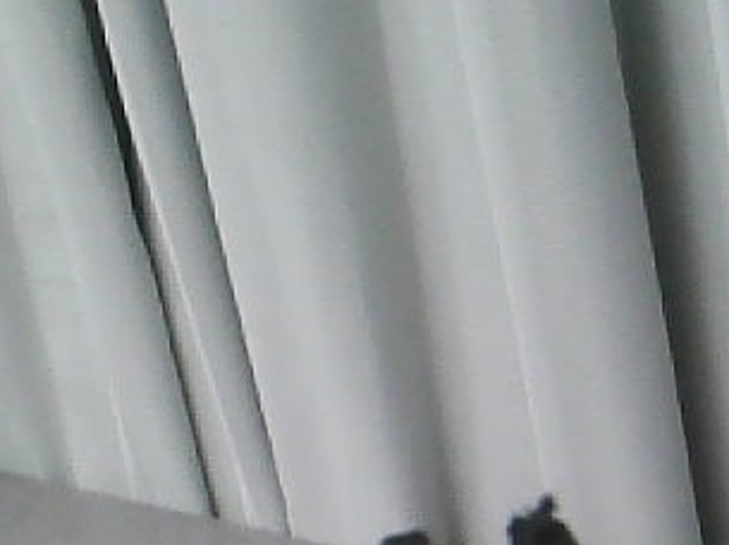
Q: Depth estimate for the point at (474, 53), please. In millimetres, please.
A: About 492 millimetres.
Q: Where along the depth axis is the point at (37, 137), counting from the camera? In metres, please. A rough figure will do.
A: It's 0.72 metres away.
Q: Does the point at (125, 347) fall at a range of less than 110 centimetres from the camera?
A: yep
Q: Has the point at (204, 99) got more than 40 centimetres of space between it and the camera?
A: yep
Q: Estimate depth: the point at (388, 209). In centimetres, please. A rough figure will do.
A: 61 centimetres from the camera.
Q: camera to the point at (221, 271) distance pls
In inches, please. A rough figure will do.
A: It's about 27 inches away.
